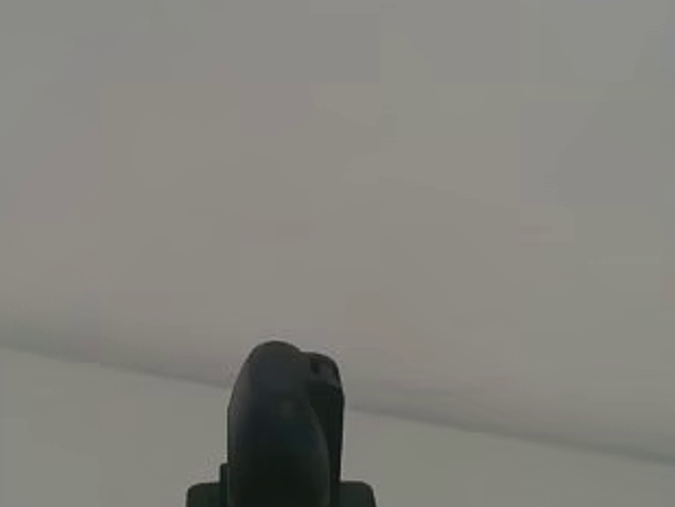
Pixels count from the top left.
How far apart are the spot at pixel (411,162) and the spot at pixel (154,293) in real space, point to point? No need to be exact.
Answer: 20cm
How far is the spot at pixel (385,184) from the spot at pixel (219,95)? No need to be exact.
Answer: 11cm
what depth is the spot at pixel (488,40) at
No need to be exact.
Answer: 48cm
